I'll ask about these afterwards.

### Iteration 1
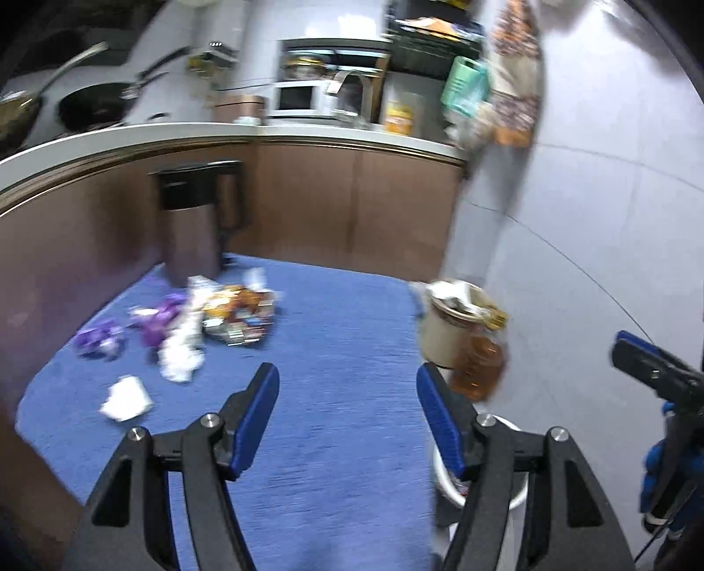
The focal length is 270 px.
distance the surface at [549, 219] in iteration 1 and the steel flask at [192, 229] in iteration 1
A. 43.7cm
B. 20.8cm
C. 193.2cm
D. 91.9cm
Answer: D.

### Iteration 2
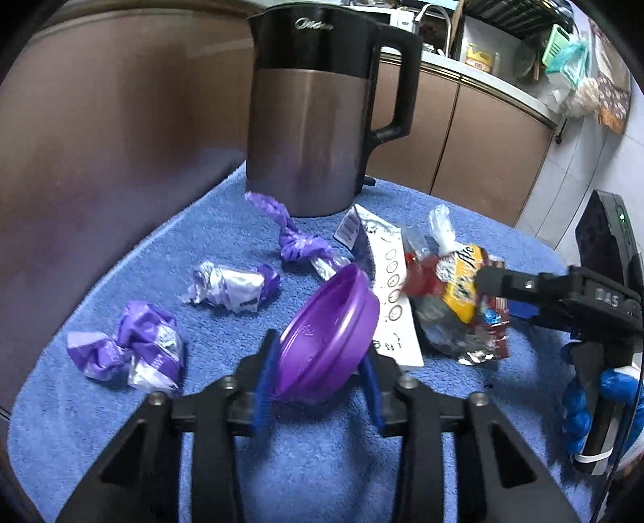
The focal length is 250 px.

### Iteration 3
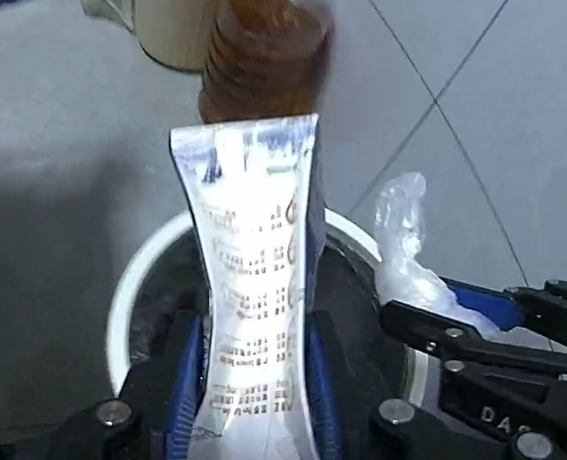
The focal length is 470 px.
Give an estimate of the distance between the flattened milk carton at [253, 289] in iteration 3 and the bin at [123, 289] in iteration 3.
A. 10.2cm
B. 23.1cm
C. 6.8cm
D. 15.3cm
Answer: B.
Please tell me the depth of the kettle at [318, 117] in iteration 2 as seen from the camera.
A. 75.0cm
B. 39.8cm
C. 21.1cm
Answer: C.
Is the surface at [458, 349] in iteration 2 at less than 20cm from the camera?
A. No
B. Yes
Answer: B.
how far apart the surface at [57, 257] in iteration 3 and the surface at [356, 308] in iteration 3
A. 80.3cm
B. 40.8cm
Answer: B.
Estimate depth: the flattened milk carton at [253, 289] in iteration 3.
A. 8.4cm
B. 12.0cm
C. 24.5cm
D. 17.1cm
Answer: B.
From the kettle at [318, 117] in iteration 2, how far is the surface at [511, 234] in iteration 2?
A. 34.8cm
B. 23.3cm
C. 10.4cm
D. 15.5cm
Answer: A.
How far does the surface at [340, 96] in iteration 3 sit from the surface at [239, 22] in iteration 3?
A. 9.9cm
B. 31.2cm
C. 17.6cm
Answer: C.
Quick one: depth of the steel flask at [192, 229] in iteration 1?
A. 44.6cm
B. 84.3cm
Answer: A.
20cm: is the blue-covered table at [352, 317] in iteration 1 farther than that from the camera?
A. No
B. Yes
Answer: B.
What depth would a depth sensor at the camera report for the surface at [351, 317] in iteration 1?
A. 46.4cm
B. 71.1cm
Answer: A.
